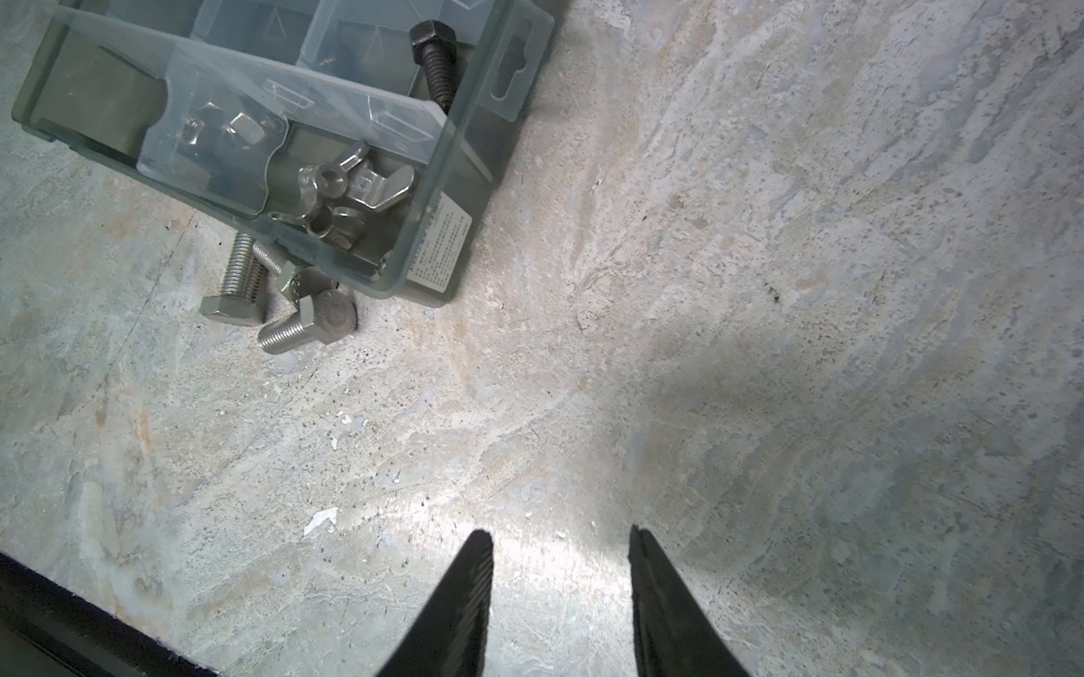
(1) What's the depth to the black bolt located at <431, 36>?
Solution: Looks like 0.182 m.
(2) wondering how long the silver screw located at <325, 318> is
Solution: It's about 0.053 m long.
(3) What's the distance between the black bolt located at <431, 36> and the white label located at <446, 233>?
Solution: About 0.098 m, straight-line.
